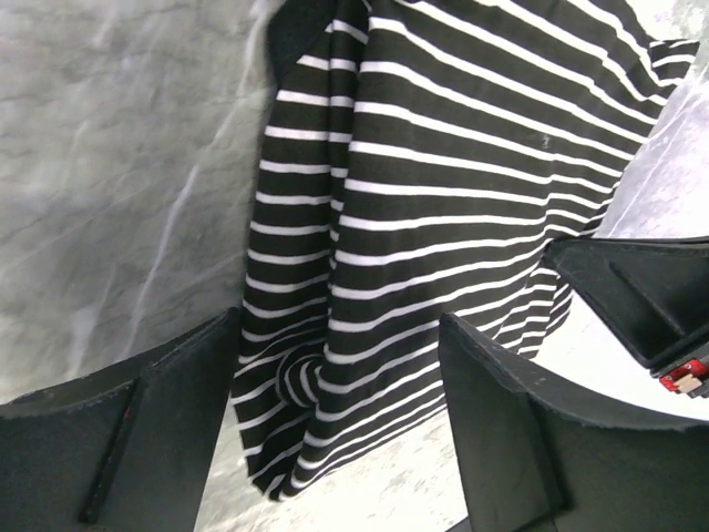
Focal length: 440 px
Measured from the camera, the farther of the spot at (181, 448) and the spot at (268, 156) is the spot at (268, 156).
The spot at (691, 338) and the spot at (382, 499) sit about 21.2 cm from each other.
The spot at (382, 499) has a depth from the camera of 29.9 cm.
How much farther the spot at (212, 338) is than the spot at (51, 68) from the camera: 3.0 cm.
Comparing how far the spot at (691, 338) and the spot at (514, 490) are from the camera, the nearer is the spot at (514, 490).
